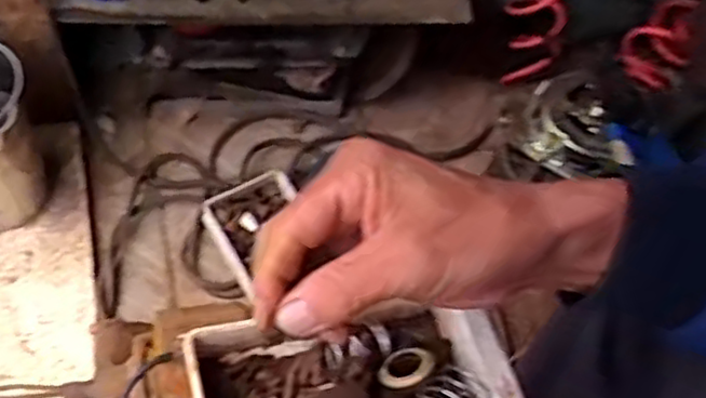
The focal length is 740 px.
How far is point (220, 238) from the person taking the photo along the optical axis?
89.5 centimetres

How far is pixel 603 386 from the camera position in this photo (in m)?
0.506

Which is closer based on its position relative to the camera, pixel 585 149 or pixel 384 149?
pixel 384 149

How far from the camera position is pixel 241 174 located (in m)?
0.995

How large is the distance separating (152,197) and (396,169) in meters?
0.685

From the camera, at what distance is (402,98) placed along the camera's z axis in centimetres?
108.5

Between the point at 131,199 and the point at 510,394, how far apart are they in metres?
0.673

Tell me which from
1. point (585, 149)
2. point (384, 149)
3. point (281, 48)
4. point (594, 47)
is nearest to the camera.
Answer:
point (384, 149)

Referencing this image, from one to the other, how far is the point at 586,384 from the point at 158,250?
568 mm

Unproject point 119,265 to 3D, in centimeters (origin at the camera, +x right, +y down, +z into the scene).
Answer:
(-29.4, 8.2, 89.0)

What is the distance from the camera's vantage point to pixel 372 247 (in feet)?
1.016

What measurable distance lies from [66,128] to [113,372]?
1.286 feet

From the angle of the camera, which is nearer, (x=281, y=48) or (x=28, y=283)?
(x=28, y=283)

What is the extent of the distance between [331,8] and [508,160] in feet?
0.864

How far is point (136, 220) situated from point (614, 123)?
53.5 centimetres

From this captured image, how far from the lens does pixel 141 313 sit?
2.840ft

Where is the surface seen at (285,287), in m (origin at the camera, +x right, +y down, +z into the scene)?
(-0.030, 0.038, 0.317)

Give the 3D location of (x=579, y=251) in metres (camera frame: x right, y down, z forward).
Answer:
(0.092, 0.024, 0.338)

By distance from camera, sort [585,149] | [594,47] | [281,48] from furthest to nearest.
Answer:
[594,47]
[281,48]
[585,149]

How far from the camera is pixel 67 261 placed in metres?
0.869

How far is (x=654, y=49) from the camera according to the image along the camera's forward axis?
1.000 m

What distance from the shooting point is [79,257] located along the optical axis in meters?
0.875

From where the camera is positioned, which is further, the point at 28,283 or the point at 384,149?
the point at 28,283
